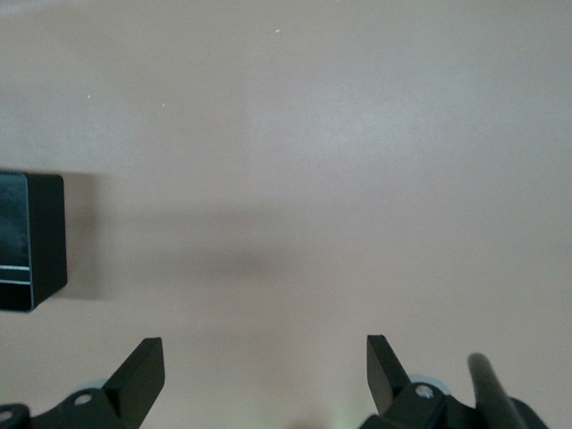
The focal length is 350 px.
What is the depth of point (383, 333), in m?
0.680
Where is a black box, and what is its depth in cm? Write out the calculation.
Location: (32, 216)
Edge pixels: (33, 173), (33, 308)
Size in pixels = 308 − 173 = 135 px
True size ≈ 22.9 cm
Distance = focal length × true size / size in pixels = 350 × 22.9 / 135 = 59.4 cm
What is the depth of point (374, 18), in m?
0.589
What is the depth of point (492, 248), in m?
0.644
